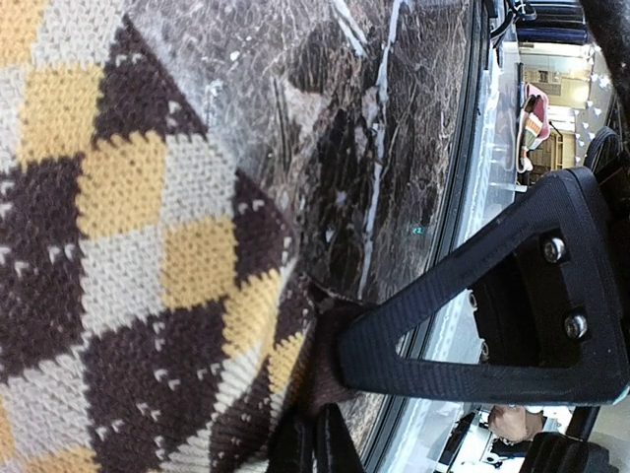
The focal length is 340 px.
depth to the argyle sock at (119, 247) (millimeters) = 46
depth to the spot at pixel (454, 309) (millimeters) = 241
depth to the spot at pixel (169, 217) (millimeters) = 53
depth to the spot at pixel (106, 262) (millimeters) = 45
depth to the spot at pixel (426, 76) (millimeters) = 140
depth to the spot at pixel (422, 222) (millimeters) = 161
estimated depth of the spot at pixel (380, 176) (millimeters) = 116
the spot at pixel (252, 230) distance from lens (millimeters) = 69
